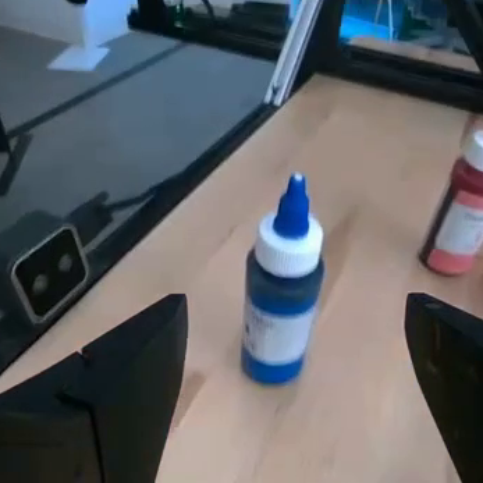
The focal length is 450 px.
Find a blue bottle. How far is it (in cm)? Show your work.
Pixel: (280, 302)
Edge pixels: (245, 276), (322, 280)
Apparent span = sqrt((322 - 245)^2 + (280 - 276)^2) = 77 px
True span ≈ 3.4 cm
Depth = focal length * true span / apparent span = 450 * 3.4 / 77 = 19.9 cm
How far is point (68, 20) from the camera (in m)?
2.603
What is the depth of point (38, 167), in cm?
178.3
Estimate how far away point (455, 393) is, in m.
0.084
